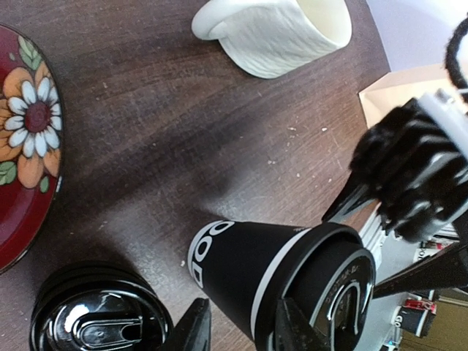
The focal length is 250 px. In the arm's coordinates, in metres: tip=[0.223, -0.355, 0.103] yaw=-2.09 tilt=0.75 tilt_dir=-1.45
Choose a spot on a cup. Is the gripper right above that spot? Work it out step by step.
Cup: at (270, 36)
Spot straight below the gripper: (164, 252)
Offset right in the image ≈ 0.058 m
Offset up in the image ≈ 0.161 m
Image right, in the arm's axes = (cos(yaw), sin(yaw)) = (cos(-2.09), sin(-2.09)) = (-0.496, -0.868)
Image up, in the arm's axes = (-sin(yaw), cos(yaw)) = (0.868, -0.496)
Move = offset right × image right + offset up × image up = 0.058 × (-0.496, -0.868) + 0.161 × (0.868, -0.496) = (0.111, -0.130) m
New position = tip + move = (0.223, -0.355) + (0.111, -0.130) = (0.334, -0.485) m
Length of the move = √(0.111² + (-0.130)²) = 0.171 m
Lined up (within 0.02 m)? 0.171 ≥ 0.02, so no
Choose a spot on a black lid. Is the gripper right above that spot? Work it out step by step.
Black lid: at (95, 305)
Spot straight below the gripper: (164, 252)
Offset right in the image ≈ -0.057 m
Offset up in the image ≈ -0.019 m
Image right, in the arm's axes = (cos(yaw), sin(yaw)) = (cos(-2.09), sin(-2.09)) = (-0.496, -0.868)
Image up, in the arm's axes = (-sin(yaw), cos(yaw)) = (0.868, -0.496)
Move = offset right × image right + offset up × image up = -0.057 × (-0.496, -0.868) + (-0.019) × (0.868, -0.496) = (0.012, 0.059) m
New position = tip + move = (0.223, -0.355) + (0.012, 0.059) = (0.235, -0.296) m
Length of the move = √(0.012² + 0.059²) = 0.060 m
Lined up (within 0.02 m)? 0.060 ≥ 0.02, so no
